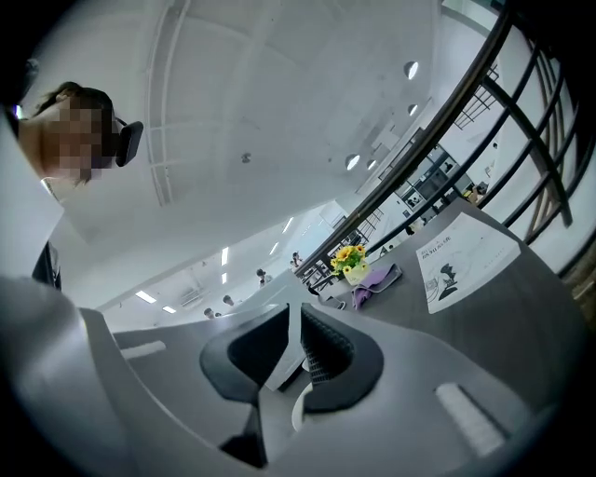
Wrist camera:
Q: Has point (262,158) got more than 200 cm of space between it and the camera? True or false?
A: True.
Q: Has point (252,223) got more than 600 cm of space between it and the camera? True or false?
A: False.
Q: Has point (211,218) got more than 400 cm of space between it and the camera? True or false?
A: False.
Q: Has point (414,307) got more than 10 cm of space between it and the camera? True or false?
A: True.
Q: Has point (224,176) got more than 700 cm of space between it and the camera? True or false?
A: False.
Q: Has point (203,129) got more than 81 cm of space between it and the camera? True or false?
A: True.
